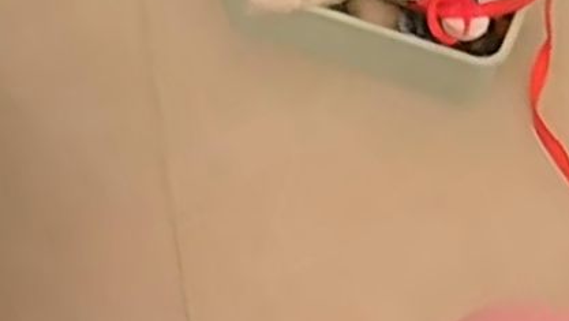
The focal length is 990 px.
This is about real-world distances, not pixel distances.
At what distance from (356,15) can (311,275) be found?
256 millimetres

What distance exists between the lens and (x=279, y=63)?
3.273ft

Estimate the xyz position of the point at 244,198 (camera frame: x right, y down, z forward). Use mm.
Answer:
(-38, 36, 952)

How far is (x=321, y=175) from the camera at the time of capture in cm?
94.2

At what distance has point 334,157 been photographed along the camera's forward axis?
3.105ft

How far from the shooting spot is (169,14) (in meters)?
1.058

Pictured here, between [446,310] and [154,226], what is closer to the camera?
[446,310]

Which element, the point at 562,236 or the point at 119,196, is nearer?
the point at 562,236

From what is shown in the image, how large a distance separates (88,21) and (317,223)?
1.172ft

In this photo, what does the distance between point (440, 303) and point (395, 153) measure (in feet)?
0.494

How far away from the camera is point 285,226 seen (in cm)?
93.1

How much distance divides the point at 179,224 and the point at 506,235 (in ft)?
1.012

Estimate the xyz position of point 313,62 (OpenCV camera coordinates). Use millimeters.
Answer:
(29, -99, 992)

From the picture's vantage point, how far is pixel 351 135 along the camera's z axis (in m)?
0.952

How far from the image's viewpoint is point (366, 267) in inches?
35.32

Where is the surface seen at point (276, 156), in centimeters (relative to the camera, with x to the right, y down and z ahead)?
(-0.8, -0.4, 96.3)

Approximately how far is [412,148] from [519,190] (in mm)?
107

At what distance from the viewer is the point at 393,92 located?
3.157ft

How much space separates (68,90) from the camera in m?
1.039

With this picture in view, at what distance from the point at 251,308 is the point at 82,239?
0.179 meters
